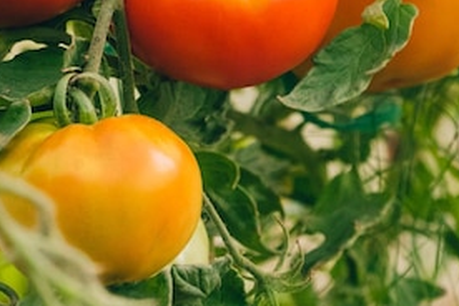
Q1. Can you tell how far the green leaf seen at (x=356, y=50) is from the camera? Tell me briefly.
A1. Its depth is about 67.0 centimeters.

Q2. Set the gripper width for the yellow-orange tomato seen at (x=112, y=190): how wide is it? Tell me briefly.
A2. I'd say 6.3 centimeters.

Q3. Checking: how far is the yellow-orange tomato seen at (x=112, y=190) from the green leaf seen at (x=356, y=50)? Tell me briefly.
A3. approx 14.8 centimeters

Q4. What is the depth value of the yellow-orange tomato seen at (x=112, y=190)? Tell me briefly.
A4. 55.7 centimeters.

